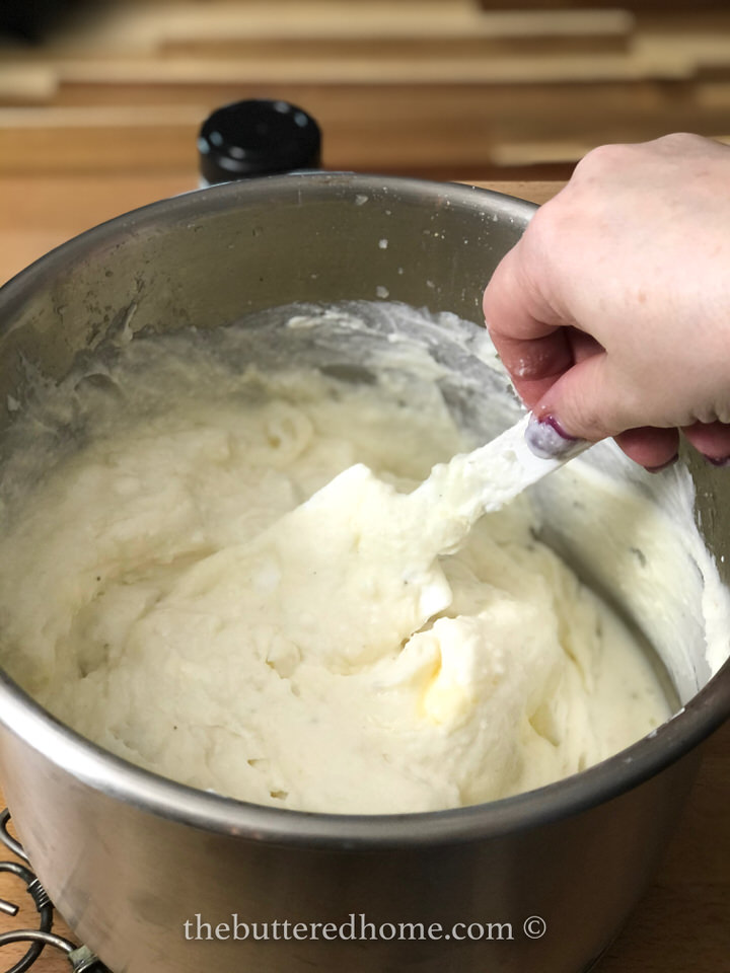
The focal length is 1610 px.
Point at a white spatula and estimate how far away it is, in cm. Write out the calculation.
Location: (370, 550)
Edge pixels: (239, 617), (586, 444)
Apparent span = √((586 - 239)² + (617 - 444)²) = 388 px
Real span ≈ 12.3 cm
Distance from the camera = focal length × real span / apparent span = 1610 × 12.3 / 388 = 51.0 cm
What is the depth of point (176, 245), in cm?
50.6
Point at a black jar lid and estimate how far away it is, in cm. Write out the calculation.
Location: (258, 140)
Edge pixels: (198, 148), (319, 133)
Apparent span = √((319 - 198)² + (148 - 133)²) = 122 px
Real span ≈ 4.4 cm
Distance from the camera = focal length × real span / apparent span = 1610 × 4.4 / 122 = 58.1 cm
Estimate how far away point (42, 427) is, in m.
0.507
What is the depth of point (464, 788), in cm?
47.4
